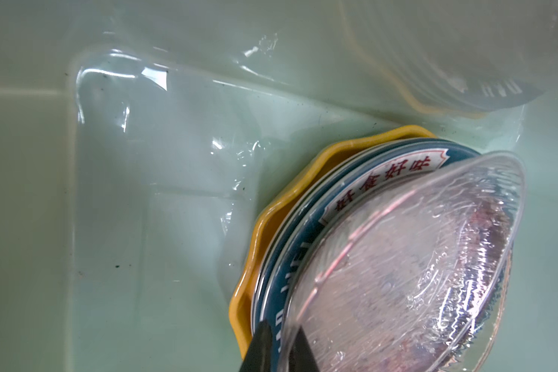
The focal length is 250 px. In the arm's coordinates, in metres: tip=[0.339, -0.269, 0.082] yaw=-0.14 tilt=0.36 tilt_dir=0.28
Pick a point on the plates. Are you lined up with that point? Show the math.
Plates: at (308, 220)
Where the gripper would land: (252, 270)
Error right in the image ≈ 0.024 m
Error up in the image ≈ 0.028 m
Image right, in the arm's axes = (cos(yaw), sin(yaw)) = (cos(-0.14), sin(-0.14)) = (0.990, -0.140)
Image up, in the arm's axes = (-sin(yaw), cos(yaw)) = (0.140, 0.990)
Move = error right * image right + error up * image up = 0.024 * (0.990, -0.140) + 0.028 * (0.140, 0.990) = (0.028, 0.024) m
New position = tip + move = (0.339, -0.269) + (0.028, 0.024) = (0.367, -0.245) m
Length of the move = sqrt(0.028^2 + 0.024^2) = 0.037 m
Lined up (within 0.02 m)? 0.037 >= 0.02, so no
